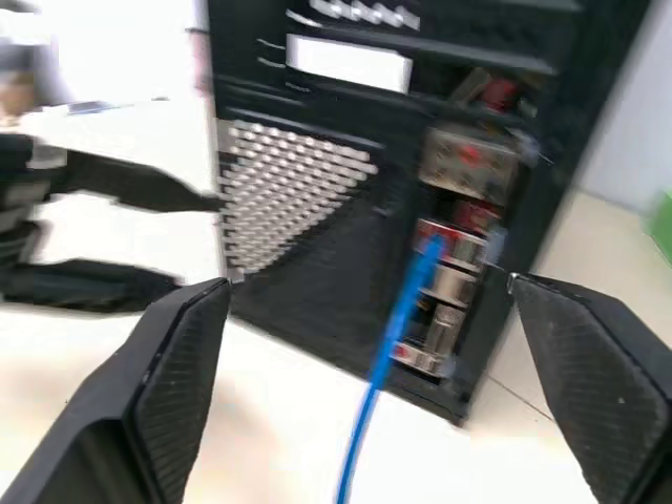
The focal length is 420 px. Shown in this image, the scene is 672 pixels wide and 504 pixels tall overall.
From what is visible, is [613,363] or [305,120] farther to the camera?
[305,120]

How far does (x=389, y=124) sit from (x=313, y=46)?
1.85 inches

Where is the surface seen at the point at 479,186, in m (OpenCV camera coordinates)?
(0.067, -0.030, 0.186)

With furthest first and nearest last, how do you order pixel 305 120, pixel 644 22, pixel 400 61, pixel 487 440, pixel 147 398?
1. pixel 487 440
2. pixel 305 120
3. pixel 400 61
4. pixel 644 22
5. pixel 147 398

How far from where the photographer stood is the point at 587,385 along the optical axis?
72 millimetres

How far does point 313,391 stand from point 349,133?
0.552ft

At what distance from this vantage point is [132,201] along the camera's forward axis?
21.4 cm

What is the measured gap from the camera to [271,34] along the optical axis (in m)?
0.183

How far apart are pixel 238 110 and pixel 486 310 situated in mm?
168

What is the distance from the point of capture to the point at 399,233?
0.714ft

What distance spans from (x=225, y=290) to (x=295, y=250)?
0.521ft

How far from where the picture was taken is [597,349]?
6.9 centimetres

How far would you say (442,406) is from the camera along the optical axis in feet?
0.863

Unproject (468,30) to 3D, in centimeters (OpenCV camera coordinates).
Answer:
(4.8, -7.8, 14.4)

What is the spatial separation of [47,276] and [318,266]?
0.460ft

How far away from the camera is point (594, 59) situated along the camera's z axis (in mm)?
140

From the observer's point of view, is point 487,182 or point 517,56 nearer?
point 517,56

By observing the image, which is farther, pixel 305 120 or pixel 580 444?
pixel 305 120

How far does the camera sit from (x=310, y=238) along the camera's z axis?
246 millimetres

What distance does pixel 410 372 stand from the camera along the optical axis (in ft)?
0.868

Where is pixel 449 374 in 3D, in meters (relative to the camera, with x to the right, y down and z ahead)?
(0.072, 0.074, 0.250)

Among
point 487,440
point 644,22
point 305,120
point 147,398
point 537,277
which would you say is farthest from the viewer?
point 487,440

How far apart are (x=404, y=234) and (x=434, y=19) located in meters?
0.102
